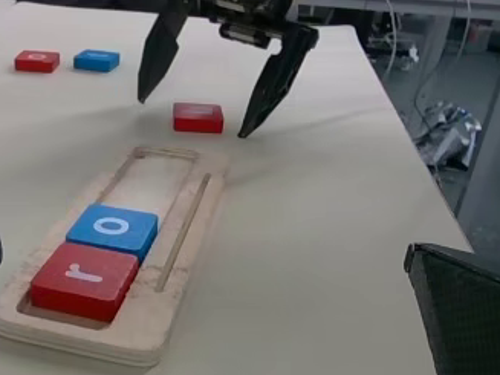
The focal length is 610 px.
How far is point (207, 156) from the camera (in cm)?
31.8
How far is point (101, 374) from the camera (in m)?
0.200
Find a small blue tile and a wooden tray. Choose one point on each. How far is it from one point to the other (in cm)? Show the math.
Small blue tile: at (118, 228), depth ~ 23.0 cm
Wooden tray: at (172, 182), depth ~ 29.2 cm
Gap across the image ~ 3.0 cm
Depth gap = 29.2 - 23.0 = 6.2 cm
Straight-line distance = sqrt(gap across the image**2 + depth gap**2) = sqrt(3.0**2 + 6.2**2) = 6.9 cm
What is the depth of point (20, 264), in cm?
24.4
